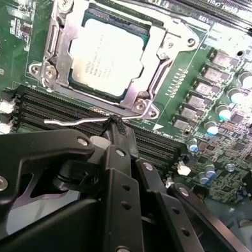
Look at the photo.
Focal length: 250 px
- For my depth test, please say which of the cpu at (104,54) and the thin lever at (68,123) is the farther object.
- the thin lever
- I'm about to grab the cpu at (104,54). How wide is it?
- 0.05 meters
- In three-dimensional space, how far apart are the cpu at (104,54) and the thin lever at (68,123)?
- 0.06 meters
